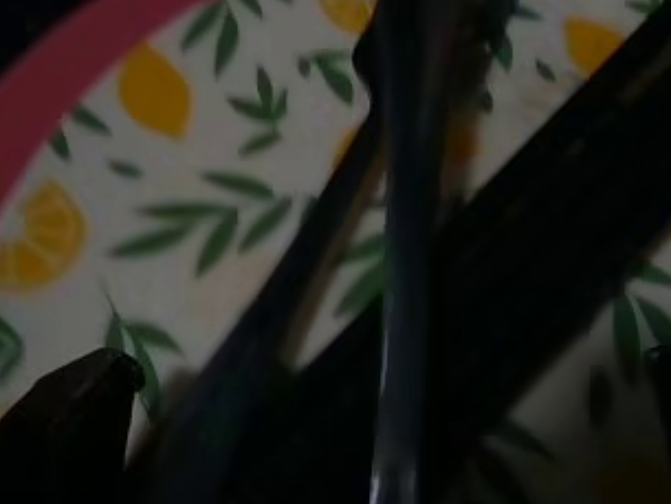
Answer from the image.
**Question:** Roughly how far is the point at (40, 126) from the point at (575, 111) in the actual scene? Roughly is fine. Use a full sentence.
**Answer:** Between the point at (40, 126) and the point at (575, 111), the distance is 9 centimetres.

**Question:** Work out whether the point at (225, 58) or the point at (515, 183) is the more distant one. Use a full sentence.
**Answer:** In this photo, of the point at (225, 58) and the point at (515, 183), the more distant one is the point at (225, 58).

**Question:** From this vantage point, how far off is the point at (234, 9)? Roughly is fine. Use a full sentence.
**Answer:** From where the picture was taken, the point at (234, 9) is about 17 centimetres away.

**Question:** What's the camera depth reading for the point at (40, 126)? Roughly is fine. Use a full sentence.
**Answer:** In this image, the depth of the point at (40, 126) is roughly 15 centimetres.

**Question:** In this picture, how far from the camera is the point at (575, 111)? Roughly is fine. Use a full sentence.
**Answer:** The camera is separated from the point at (575, 111) by 15 centimetres.

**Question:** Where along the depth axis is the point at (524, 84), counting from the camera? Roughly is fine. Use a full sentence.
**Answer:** The distance between the camera and the point at (524, 84) comes out to 16 centimetres.

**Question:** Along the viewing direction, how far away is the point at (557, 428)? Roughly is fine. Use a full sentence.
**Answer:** As far as I can tell, the point at (557, 428) is 13 centimetres from the camera.

